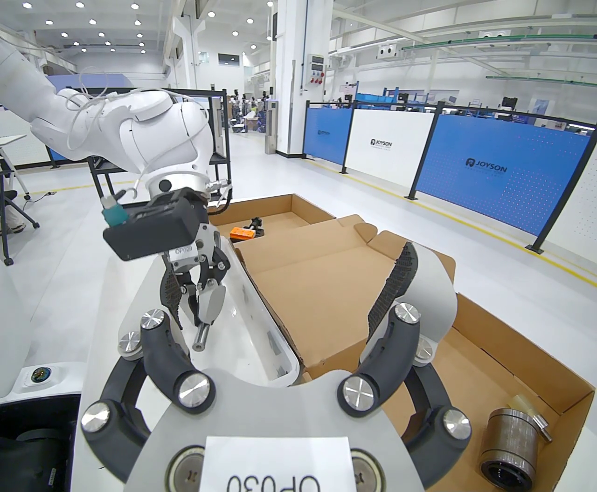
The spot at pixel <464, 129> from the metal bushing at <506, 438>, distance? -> ~320.0 cm
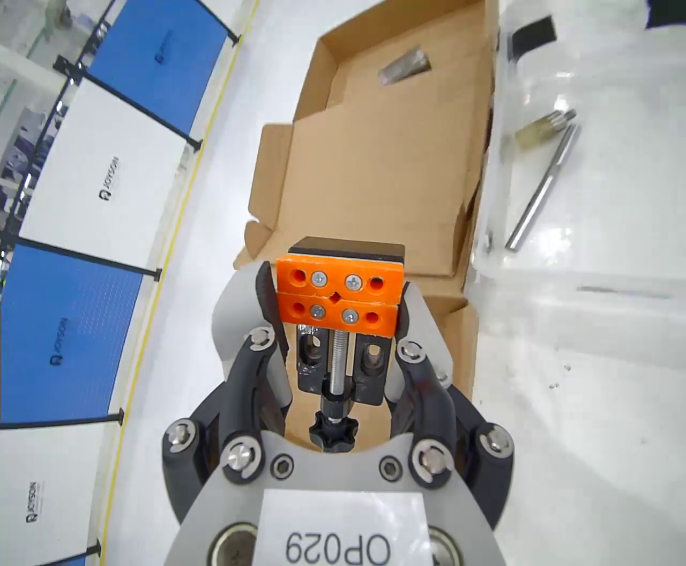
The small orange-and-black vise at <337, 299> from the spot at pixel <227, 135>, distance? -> ~286.0 cm
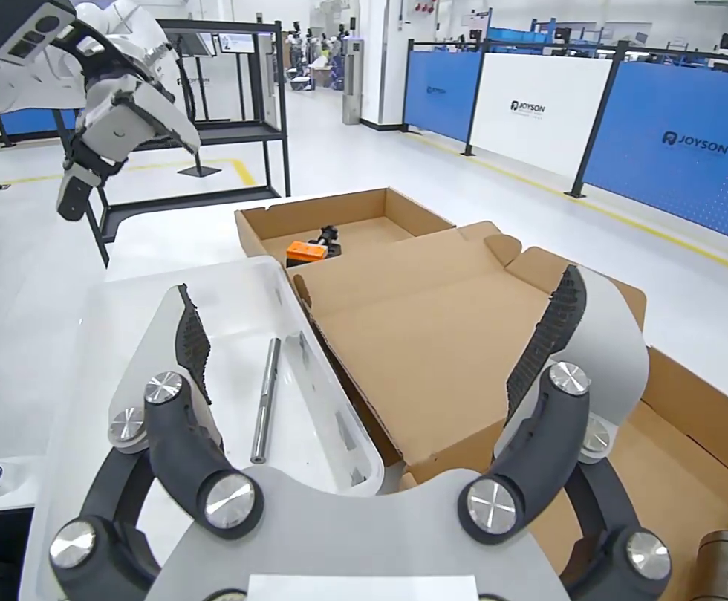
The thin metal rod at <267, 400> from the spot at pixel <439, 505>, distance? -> ~33.4 cm
